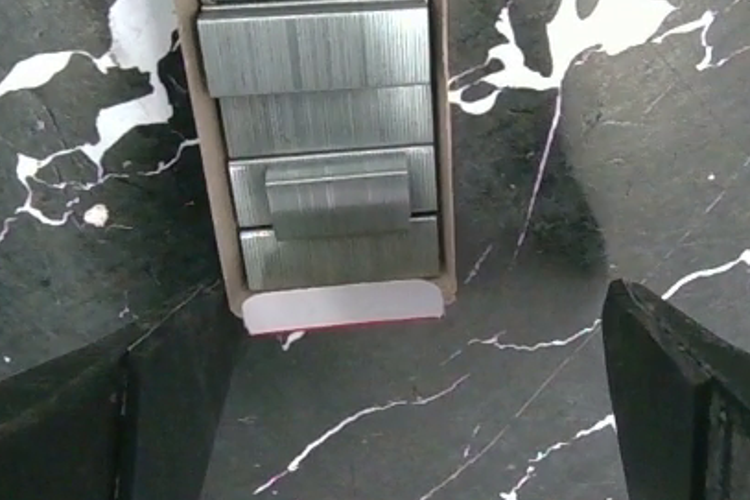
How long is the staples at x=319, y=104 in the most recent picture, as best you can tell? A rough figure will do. 3 cm.
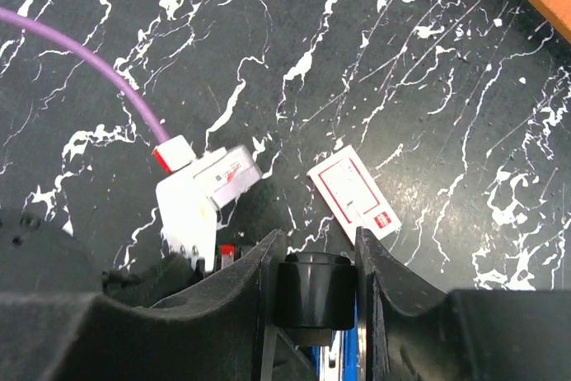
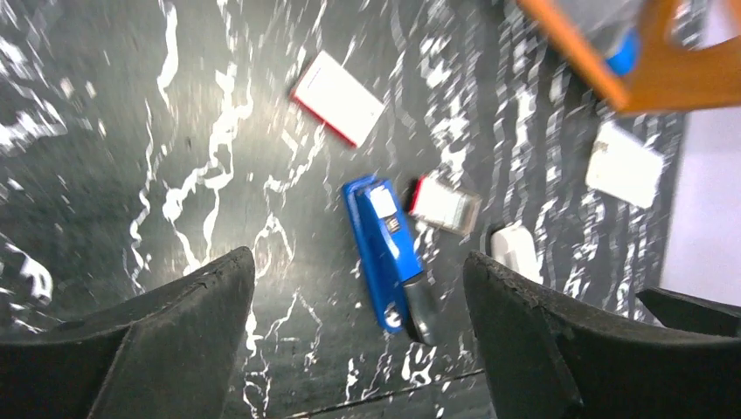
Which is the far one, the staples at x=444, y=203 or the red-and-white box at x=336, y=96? The staples.
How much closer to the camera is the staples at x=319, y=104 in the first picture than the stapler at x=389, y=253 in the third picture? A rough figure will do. 18 cm.
